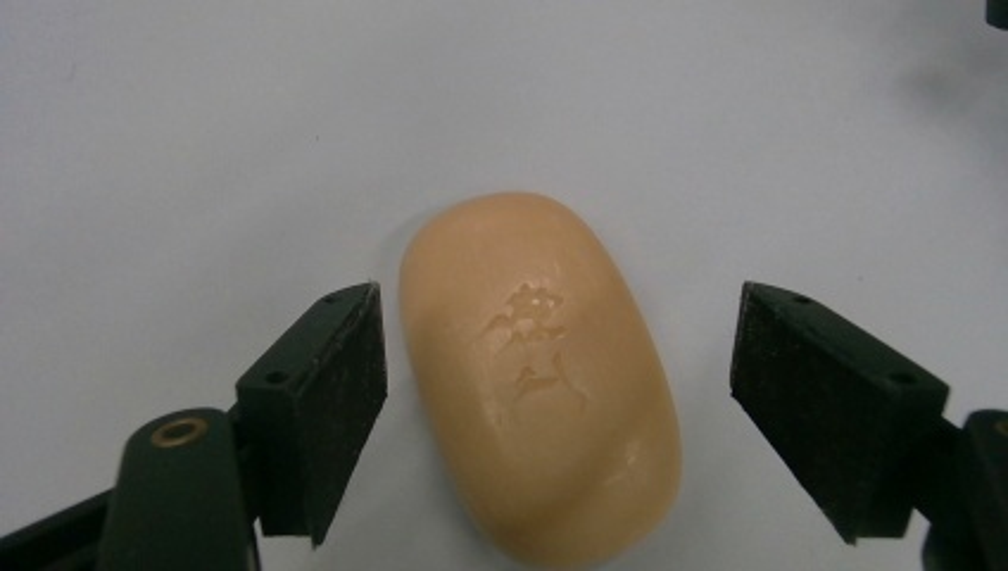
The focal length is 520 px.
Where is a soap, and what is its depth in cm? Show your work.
Position in the image: (540, 374)
Edges: (431, 419), (649, 337)
Size in the image = √((649 − 431)² + (419 − 337)²) = 233 px
Physical size ≈ 5.6 cm
Distance from the camera = focal length × physical size ÷ size in the image = 520 × 5.6 ÷ 233 = 12.5 cm
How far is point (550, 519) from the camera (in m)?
0.111
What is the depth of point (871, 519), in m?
0.069
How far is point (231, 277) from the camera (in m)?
0.144
